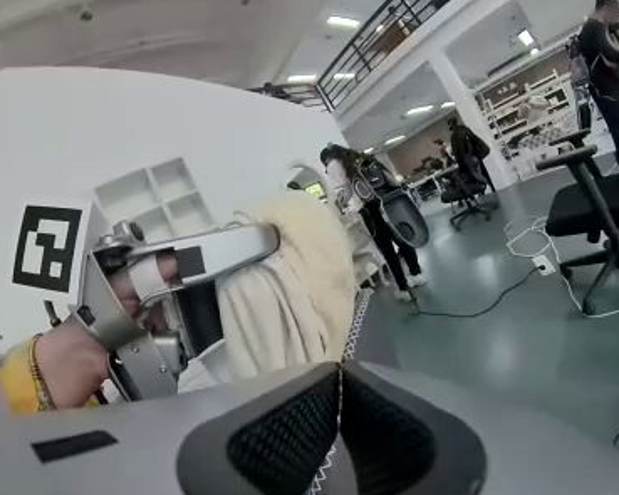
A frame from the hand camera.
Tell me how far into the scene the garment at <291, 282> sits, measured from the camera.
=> About 0.18 m
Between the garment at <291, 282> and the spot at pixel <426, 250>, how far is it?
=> About 2.89 m
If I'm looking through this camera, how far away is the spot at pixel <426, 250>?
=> About 2.73 m
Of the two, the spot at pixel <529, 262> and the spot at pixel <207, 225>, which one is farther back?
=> The spot at pixel <207, 225>
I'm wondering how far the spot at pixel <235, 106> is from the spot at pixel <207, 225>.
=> About 1.26 m
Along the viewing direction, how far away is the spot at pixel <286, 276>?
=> About 0.18 m
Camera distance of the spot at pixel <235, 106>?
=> About 2.31 m
